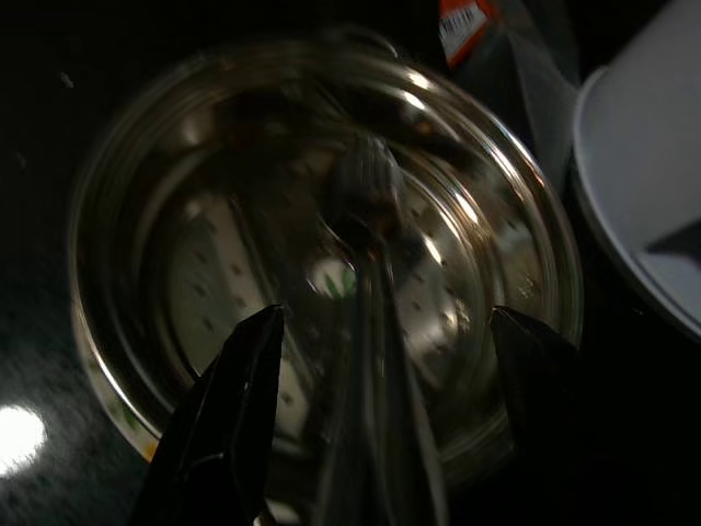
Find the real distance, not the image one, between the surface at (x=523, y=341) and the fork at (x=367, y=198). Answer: 4.3 inches
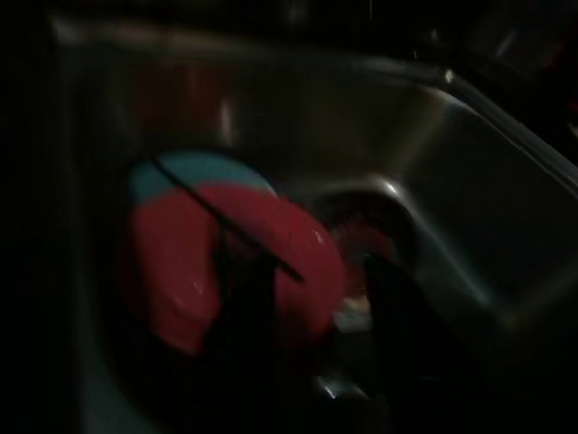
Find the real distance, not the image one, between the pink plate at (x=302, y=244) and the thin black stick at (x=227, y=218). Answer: 3.1 inches
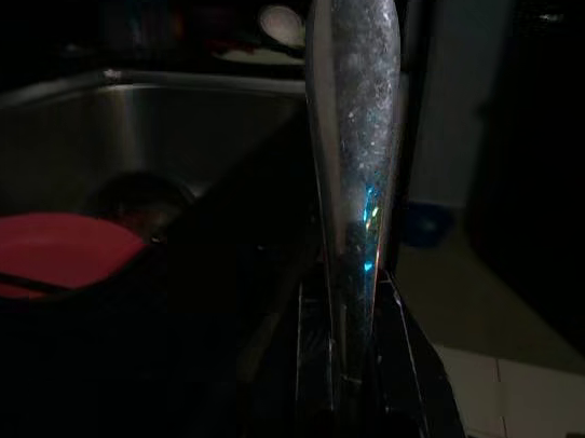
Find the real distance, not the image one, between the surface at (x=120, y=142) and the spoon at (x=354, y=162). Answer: 26.3 inches
